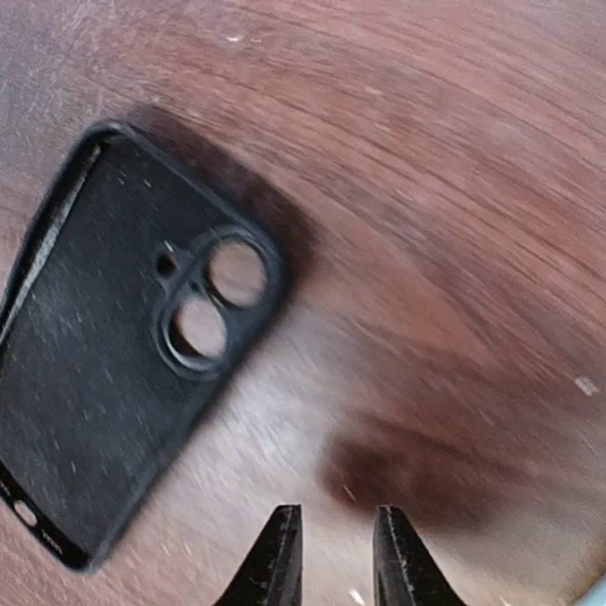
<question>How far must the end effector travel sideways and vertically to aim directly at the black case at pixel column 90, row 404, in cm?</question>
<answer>Lining up the fingers on the black case means moving them 7.8 cm left and 0.9 cm up.</answer>
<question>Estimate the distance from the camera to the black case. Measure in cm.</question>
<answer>The black case lies at roughly 11.8 cm from the camera.</answer>
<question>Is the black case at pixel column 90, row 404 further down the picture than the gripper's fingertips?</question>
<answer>No.</answer>
